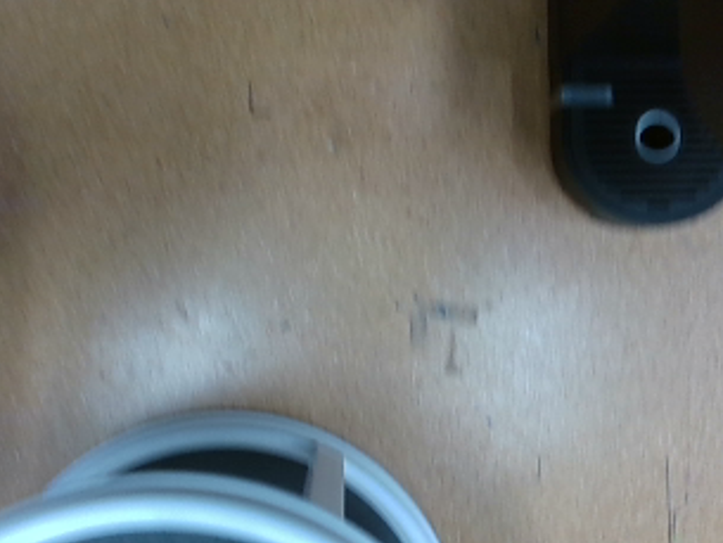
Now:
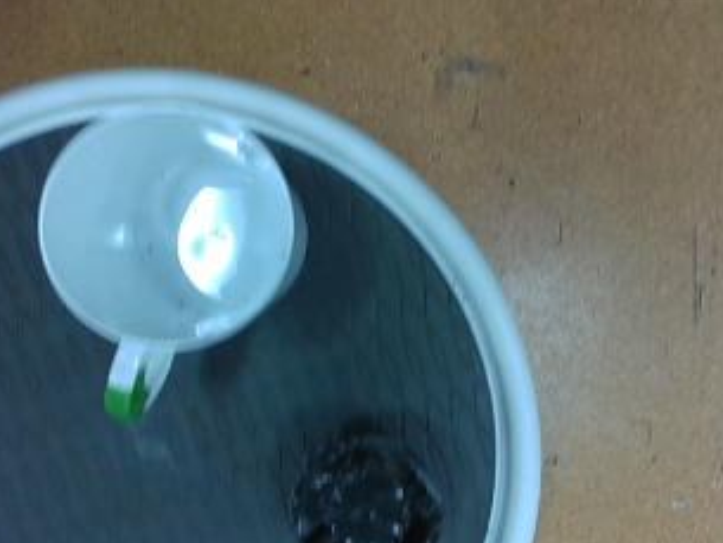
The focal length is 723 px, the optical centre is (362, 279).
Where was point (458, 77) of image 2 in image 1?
[432, 321]
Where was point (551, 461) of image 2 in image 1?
out of view
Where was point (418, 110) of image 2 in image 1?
[395, 355]
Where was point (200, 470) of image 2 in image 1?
out of view
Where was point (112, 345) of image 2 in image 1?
out of view
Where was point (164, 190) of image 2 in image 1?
out of view
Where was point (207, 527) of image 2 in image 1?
out of view
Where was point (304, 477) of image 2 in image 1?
out of view
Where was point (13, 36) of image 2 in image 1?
out of view
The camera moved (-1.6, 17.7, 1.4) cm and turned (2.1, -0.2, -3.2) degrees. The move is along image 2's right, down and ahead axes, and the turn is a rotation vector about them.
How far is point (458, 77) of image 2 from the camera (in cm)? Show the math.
Match in image 1: (432, 321)
Lens distortion: small
With the camera's turn undone = (432, 321) rotated by (-2.1, 0.2, 3.2) degrees = (432, 352)
Parallax in y = 352 - 77 = 275 px
Pixels from centre = 352 - 279 = 73 px
Depth = (focal length · move down - pixels from centre · move ahead) / parallax = (723 · 17.7 - 73 · 1.4) / 275 = (12797.1 - 102.2) / 275 = 12694.9 / 275 = 46.2 cm
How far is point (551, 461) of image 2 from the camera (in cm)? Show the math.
Match in image 1: out of view, so can't triangulate
Depth ≈ 45.7 cm
